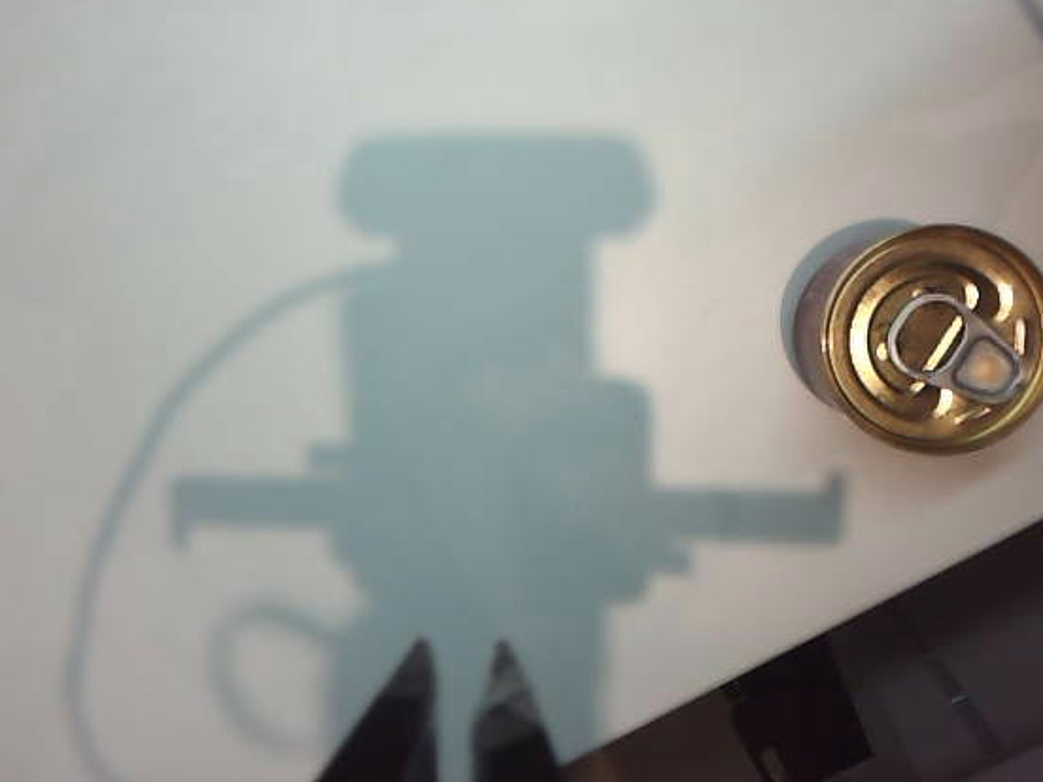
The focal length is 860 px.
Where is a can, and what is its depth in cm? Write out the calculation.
Location: (926, 333)
Edge pixels: (920, 450), (926, 227)
Apparent span = √((926 − 920)² + (450 − 227)²) = 223 px
True span ≈ 5.3 cm
Distance = focal length × true span / apparent span = 860 × 5.3 / 223 = 20.4 cm
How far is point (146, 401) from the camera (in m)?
0.26
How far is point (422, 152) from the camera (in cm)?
24.8
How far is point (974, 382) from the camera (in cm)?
20.6
